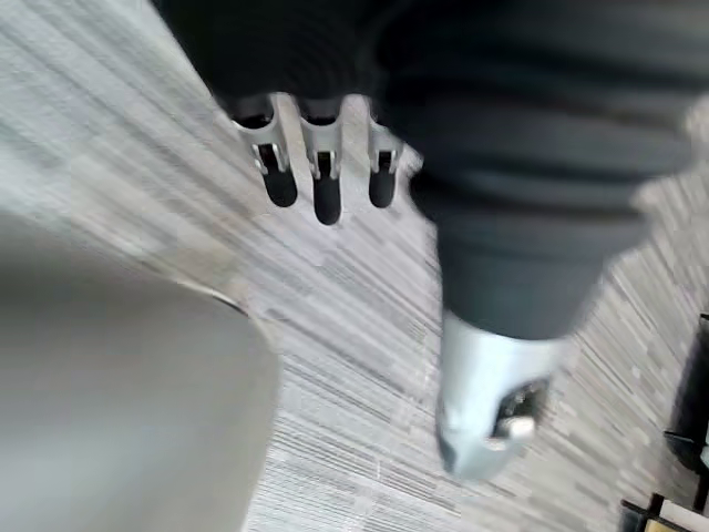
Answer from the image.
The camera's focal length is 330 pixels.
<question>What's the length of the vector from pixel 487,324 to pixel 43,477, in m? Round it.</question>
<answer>0.14</answer>
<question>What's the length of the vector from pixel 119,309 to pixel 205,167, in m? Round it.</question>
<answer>0.40</answer>
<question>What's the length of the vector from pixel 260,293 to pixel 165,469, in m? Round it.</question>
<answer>0.40</answer>
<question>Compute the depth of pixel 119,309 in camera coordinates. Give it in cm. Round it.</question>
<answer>15</answer>
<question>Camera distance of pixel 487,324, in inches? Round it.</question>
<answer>3</answer>
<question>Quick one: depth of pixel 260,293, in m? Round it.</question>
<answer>0.54</answer>
